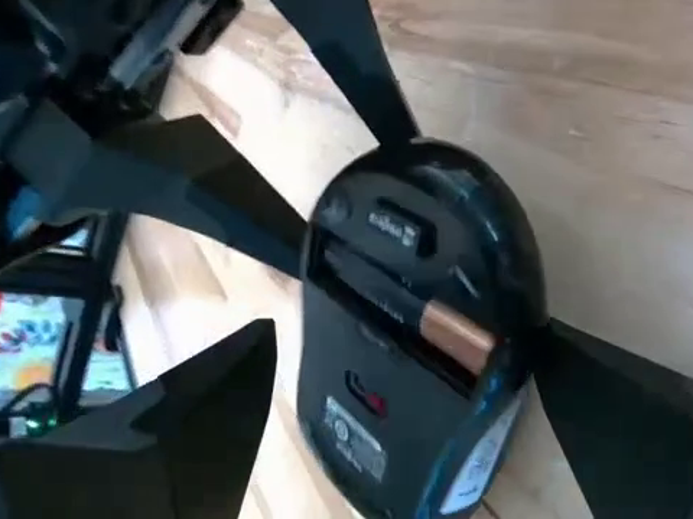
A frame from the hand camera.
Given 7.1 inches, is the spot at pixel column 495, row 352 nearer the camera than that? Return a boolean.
true
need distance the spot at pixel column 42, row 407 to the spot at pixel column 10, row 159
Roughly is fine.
22 inches
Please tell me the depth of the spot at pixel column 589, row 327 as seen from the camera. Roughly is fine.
4 inches
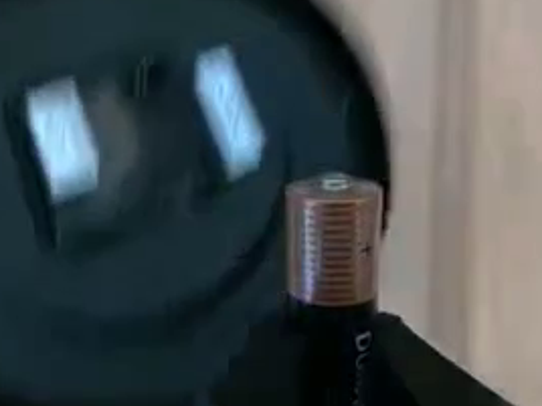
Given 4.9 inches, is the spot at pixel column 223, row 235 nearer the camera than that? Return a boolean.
false
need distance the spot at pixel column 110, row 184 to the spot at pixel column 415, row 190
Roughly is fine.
5 inches
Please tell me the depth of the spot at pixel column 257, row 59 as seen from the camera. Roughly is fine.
10 inches
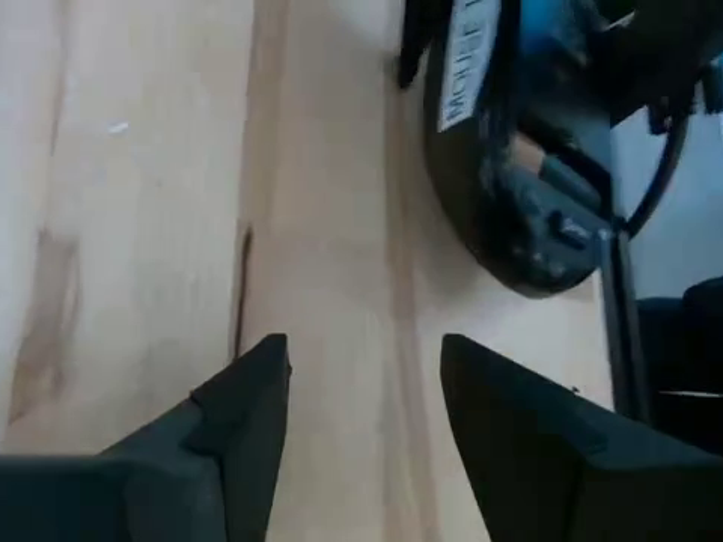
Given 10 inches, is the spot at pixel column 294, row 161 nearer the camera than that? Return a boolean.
true
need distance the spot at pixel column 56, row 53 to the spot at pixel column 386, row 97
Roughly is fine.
4 inches
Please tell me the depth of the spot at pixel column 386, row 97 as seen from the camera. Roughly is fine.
6 inches
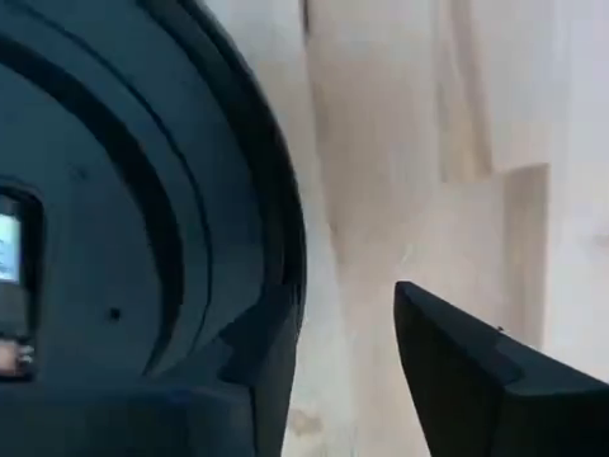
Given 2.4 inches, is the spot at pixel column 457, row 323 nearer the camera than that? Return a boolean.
false
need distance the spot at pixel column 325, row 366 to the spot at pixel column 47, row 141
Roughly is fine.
5 inches
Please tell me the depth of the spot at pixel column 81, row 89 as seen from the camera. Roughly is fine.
5 inches
